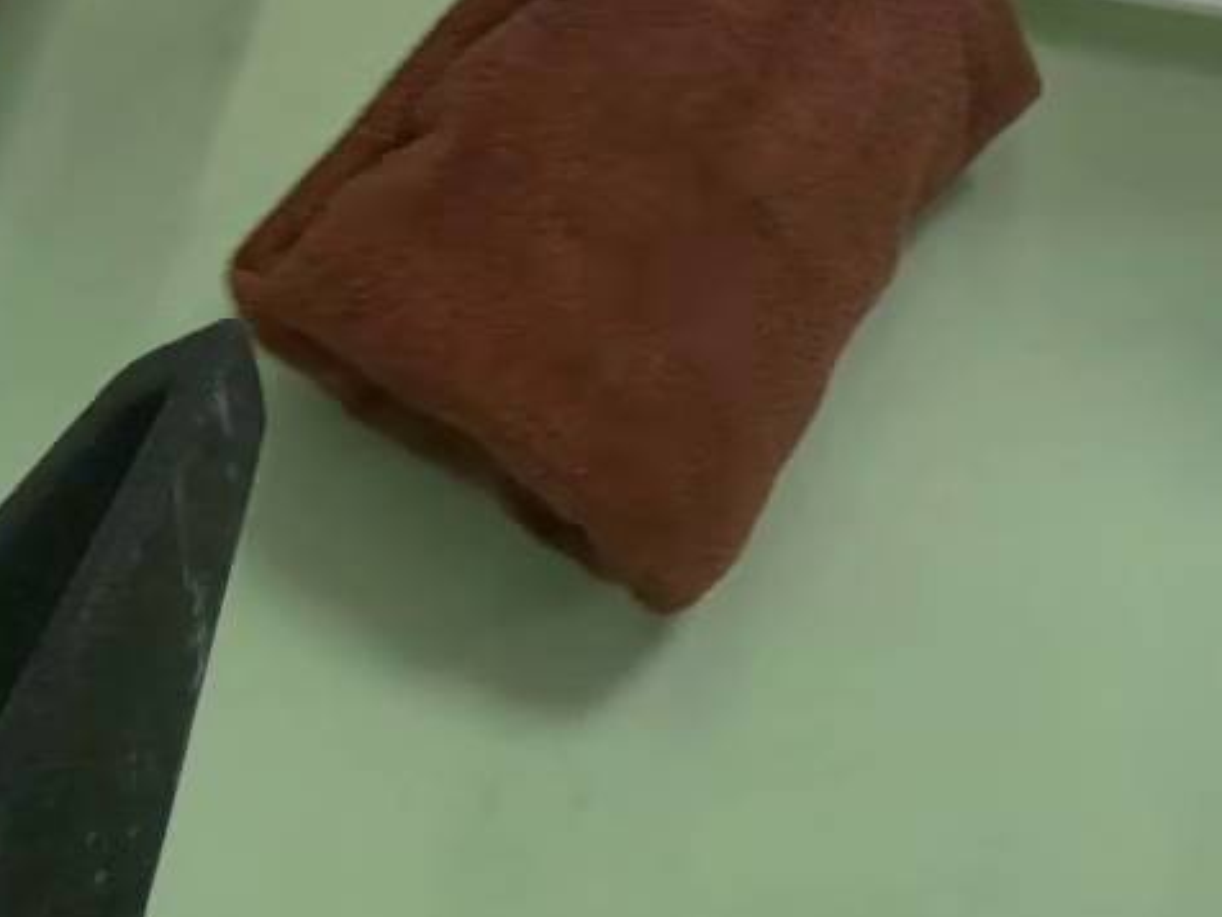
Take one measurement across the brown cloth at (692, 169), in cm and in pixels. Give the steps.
Physical span ≈ 8.4 cm
Edge pixels: (451, 10), (879, 293)
Span in the image = √((879 − 451)² + (293 − 10)²) = 513 px
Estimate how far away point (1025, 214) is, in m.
0.307
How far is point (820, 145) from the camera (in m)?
0.243
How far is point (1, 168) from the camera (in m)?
0.289
